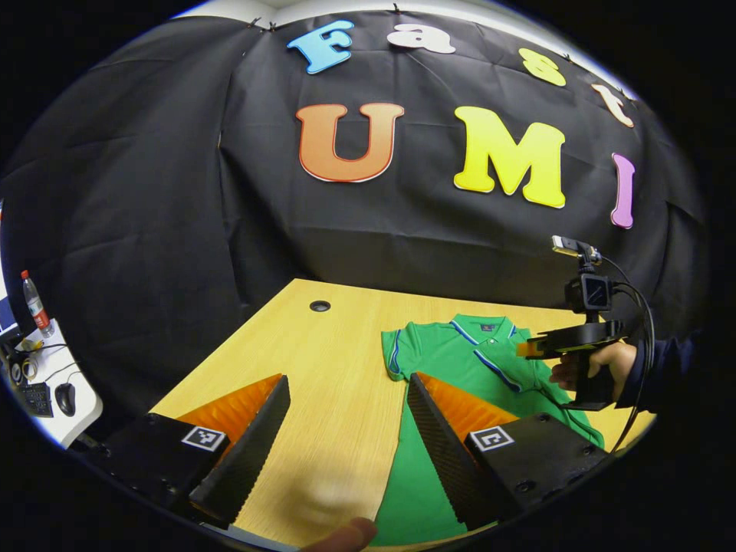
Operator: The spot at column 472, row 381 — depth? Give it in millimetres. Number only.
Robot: 375
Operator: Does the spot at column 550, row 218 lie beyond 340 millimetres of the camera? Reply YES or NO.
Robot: YES
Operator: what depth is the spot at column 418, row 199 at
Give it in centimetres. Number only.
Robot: 60.5
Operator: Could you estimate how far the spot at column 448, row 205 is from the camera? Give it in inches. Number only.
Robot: 23.3
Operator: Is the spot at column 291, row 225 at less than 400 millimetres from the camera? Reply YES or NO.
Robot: NO
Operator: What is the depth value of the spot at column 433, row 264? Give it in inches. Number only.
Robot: 25.8
